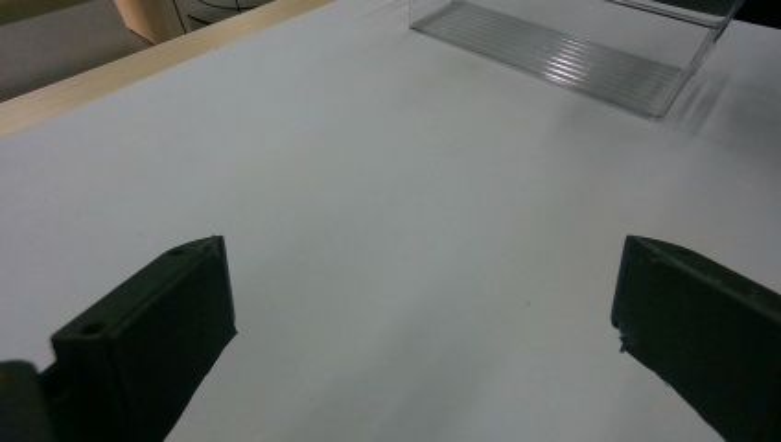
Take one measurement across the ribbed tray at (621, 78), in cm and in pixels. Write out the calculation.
Actual size ≈ 24.3 cm
Edge pixels: (427, 18), (673, 95)
Size in the image = √((673 − 427)² + (95 − 18)²) = 258 px
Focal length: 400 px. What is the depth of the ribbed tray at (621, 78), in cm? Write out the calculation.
Depth = focal length × actual size / size in the image = 400 × 24.3 / 258 = 37.7 cm
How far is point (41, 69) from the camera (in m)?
1.62
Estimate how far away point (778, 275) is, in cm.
21.9
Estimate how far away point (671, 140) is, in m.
0.30
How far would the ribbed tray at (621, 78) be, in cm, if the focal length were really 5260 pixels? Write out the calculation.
Depth = focal length × actual size / size in the image = 5260 × 24.3 / 258 = 495.4 cm
